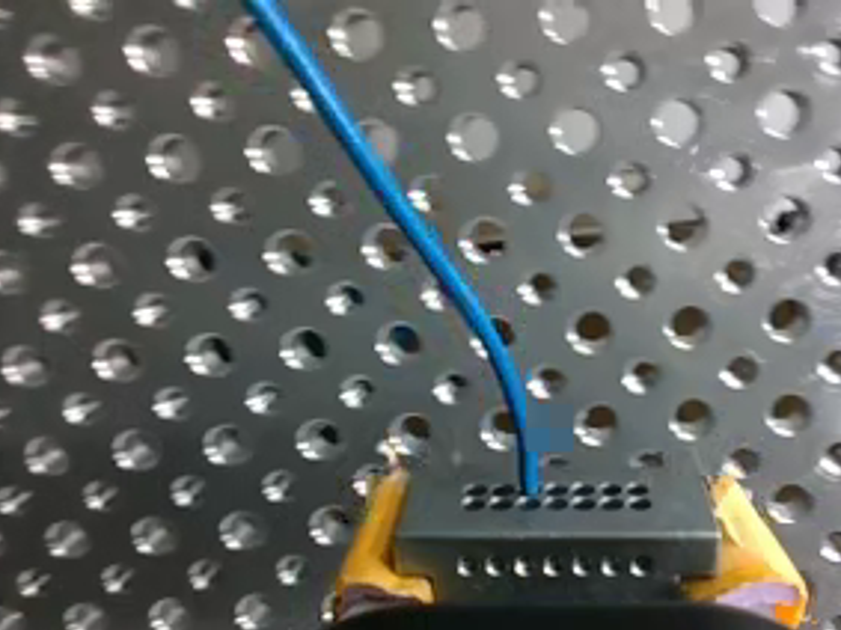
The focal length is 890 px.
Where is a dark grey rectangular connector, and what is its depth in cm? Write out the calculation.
Position in the image: (601, 542)
Edges: (396, 537), (717, 537)
Apparent size = 717 − 396 = 321 px
Physical size ≈ 4.2 cm
Distance = focal length × physical size ÷ apparent size = 890 × 4.2 ÷ 321 = 11.6 cm
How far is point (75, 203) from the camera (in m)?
0.182
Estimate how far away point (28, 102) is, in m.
0.177
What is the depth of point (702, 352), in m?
0.186
